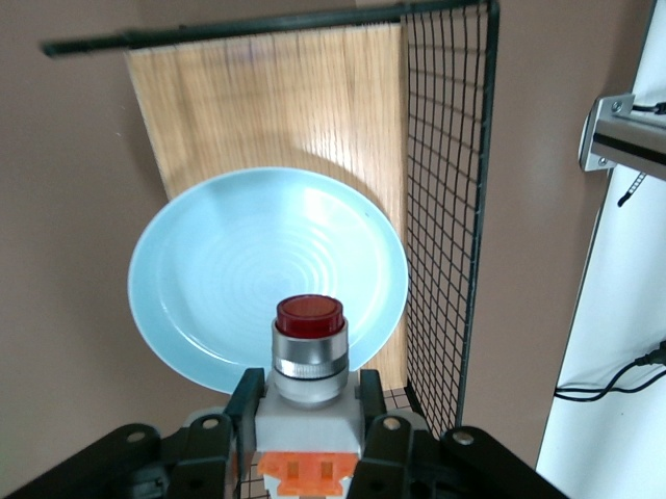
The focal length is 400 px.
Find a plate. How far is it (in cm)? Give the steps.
Pixel: (255, 238)
Opposite edges: (129, 300), (403, 250)
Apparent size = sqrt((403 - 129)^2 + (300 - 250)^2) = 279 px
Physical size: about 18.0 cm
Depth = focal length * physical size / apparent size = 400 * 18.0 / 279 = 25.8 cm
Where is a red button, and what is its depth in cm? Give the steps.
Pixel: (306, 316)
Opposite edges: (277, 316), (342, 316)
Apparent size = 342 - 277 = 65 px
Physical size: about 2.2 cm
Depth = focal length * physical size / apparent size = 400 * 2.2 / 65 = 13.5 cm
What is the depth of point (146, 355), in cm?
49.2
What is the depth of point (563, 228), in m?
0.50
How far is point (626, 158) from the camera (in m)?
0.40
